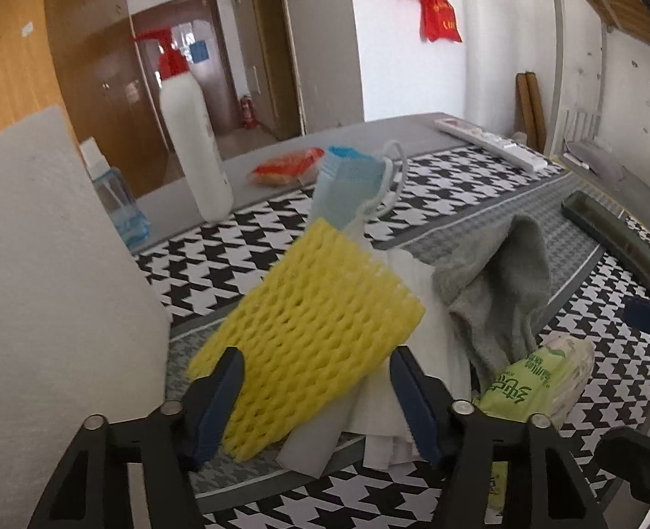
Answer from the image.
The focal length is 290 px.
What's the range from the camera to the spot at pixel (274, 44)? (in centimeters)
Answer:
193 cm
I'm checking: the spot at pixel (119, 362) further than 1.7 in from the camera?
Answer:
yes
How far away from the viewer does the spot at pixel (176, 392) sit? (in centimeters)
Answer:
14 cm
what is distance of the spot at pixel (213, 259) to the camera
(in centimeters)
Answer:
22 cm
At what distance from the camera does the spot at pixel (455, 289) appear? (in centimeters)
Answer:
14 cm
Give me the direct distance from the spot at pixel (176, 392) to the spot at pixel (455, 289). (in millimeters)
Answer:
169 mm
